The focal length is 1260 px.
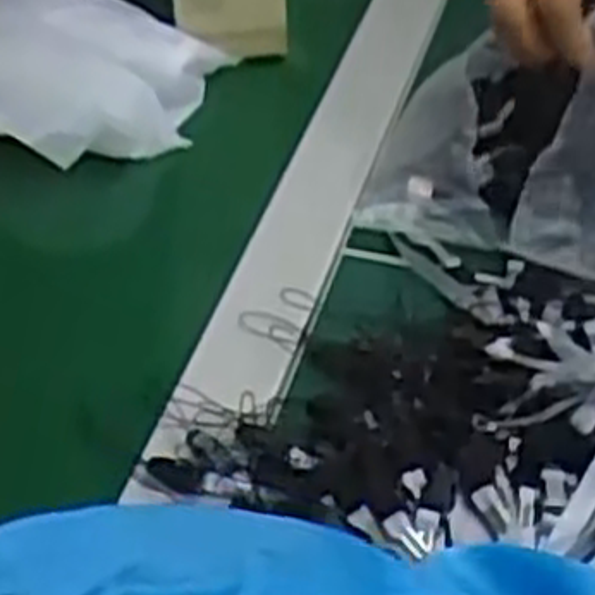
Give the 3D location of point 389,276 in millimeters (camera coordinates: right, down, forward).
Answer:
(42, -10, 571)

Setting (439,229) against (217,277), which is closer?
(439,229)

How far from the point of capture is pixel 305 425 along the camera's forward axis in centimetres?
49.5

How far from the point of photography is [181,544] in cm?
23.2

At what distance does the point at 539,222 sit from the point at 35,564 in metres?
0.40

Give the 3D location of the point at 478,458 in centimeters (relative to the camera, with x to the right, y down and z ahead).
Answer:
(6.2, 5.5, 42.5)

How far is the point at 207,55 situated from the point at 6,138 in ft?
0.43

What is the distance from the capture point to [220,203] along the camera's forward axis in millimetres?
705

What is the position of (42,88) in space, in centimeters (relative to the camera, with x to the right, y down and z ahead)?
(-12.6, -10.2, 64.2)

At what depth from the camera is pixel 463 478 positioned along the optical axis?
41.3cm

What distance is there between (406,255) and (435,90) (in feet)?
0.33

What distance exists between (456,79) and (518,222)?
10.7cm

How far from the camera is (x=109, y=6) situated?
2.324 feet

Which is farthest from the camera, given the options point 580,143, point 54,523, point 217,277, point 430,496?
point 217,277

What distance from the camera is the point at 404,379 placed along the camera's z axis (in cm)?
50.0

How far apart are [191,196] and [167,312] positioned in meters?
0.07

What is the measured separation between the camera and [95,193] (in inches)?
25.85

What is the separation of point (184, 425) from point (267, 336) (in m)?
0.07

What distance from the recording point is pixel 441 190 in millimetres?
610

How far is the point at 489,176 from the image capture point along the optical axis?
601 millimetres

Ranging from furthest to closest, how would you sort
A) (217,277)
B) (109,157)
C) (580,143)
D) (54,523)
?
(217,277)
(109,157)
(580,143)
(54,523)

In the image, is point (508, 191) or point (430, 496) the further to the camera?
point (508, 191)
